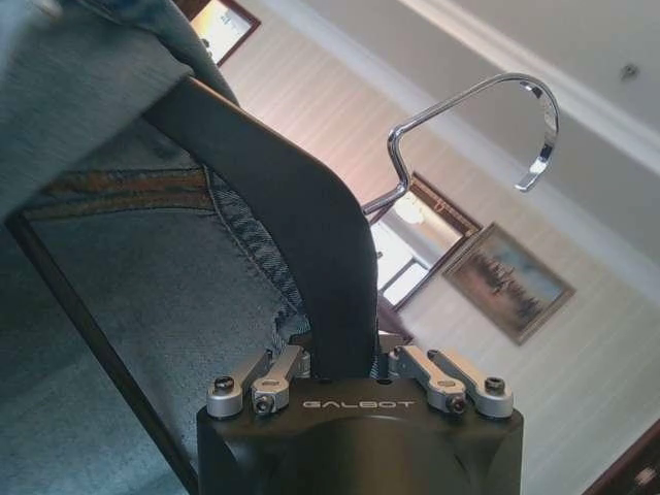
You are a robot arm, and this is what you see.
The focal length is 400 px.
From the viewpoint of this photo, the surface at [618, 281] is two hundred ninety-two centimetres away.
In camera coordinates, the surface at [499, 212] has a depth of three hundred eighteen centimetres.
From the lens, the surface at [555, 35] is about two hundred eight centimetres away.
From the lens, the surface at [396, 287] is about three hundred twenty-four centimetres away.
The surface at [568, 347] is at a depth of two hundred ninety-two centimetres.
The distance from the camera to the surface at [537, 360] comes out to two hundred ninety-five centimetres.
The segment joining the surface at [537, 360] and the surface at [555, 35] has a length of two hundred sixteen centimetres.
In camera coordinates, the surface at [625, 321] has a depth of two hundred eighty-seven centimetres.
